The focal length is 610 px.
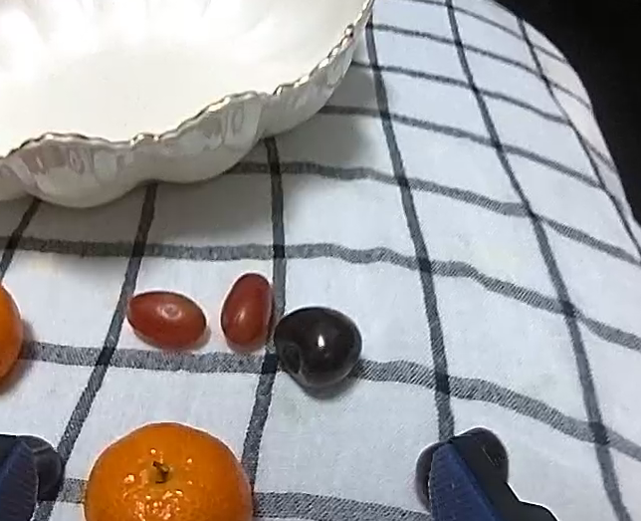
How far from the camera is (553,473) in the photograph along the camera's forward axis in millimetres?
183

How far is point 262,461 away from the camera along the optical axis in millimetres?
186

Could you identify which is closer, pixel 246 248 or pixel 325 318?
pixel 325 318

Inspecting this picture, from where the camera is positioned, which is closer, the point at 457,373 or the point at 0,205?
the point at 457,373

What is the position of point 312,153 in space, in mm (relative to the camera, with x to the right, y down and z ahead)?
(-4, -51, 295)

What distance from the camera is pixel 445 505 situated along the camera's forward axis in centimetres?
11.0

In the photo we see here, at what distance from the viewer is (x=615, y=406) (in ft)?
0.651

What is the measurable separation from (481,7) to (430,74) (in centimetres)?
11.4

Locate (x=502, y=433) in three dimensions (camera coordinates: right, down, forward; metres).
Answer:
(0.062, 0.057, 0.195)

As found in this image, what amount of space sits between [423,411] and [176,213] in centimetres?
13.8

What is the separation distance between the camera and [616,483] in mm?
177

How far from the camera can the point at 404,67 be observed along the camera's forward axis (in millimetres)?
355

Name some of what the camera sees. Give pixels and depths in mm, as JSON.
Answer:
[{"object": "bowl", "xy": [105, 53], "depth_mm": 351}]

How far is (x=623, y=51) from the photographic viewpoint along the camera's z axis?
18.78 inches

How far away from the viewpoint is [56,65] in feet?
1.120

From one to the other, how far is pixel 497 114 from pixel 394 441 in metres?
0.202

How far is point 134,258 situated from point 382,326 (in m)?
0.104

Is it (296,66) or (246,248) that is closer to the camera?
(246,248)
